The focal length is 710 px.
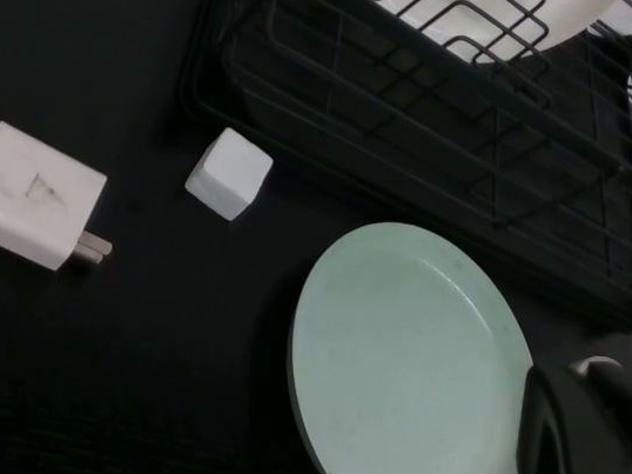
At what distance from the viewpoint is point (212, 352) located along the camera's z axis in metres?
0.378

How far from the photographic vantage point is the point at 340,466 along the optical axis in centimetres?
38.8

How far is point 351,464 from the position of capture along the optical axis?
39.3cm

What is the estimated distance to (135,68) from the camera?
0.424 m

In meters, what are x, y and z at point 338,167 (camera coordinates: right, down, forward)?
(0.015, -0.045, 0.461)

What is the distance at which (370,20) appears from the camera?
35.4 cm

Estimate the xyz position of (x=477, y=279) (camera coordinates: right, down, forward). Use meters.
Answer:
(0.111, 0.029, 0.491)

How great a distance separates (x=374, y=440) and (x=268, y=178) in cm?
17.0

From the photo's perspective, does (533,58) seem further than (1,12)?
Yes

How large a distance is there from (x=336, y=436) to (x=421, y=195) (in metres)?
0.186

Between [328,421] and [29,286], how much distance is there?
17.3cm

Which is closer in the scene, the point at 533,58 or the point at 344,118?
the point at 344,118

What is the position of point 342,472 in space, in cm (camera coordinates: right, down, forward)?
(1.4, 12.8, 38.7)

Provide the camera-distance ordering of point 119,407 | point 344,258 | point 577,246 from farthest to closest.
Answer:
point 577,246 → point 344,258 → point 119,407

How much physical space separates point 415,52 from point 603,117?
0.390 meters

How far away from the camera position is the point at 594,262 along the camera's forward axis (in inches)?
23.06

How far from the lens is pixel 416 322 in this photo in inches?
18.17

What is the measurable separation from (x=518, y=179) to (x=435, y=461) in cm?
24.8

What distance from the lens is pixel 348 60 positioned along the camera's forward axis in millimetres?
511

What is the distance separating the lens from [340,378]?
1.344ft

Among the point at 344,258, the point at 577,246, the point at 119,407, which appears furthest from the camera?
the point at 577,246

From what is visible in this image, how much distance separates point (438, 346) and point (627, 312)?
0.690 ft

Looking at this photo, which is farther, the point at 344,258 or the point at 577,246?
the point at 577,246
